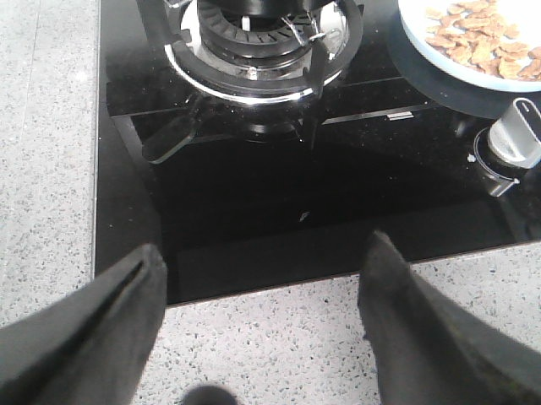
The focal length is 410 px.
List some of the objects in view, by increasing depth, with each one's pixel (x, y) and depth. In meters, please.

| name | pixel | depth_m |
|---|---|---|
| black gas stove | [265, 148] | 0.330 |
| brown cereal flake | [508, 69] | 0.362 |
| brown cereal flake | [490, 67] | 0.364 |
| brown cereal flake | [462, 55] | 0.371 |
| brown cereal flake | [510, 56] | 0.372 |
| brown cereal flake | [483, 49] | 0.376 |
| brown cereal flake | [513, 47] | 0.379 |
| brown cereal flake | [437, 41] | 0.380 |
| brown cereal flake | [511, 31] | 0.391 |
| brown cereal flake | [495, 29] | 0.391 |
| brown cereal flake | [465, 24] | 0.393 |
| brown cereal flake | [445, 21] | 0.394 |
| brown cereal flake | [432, 13] | 0.400 |

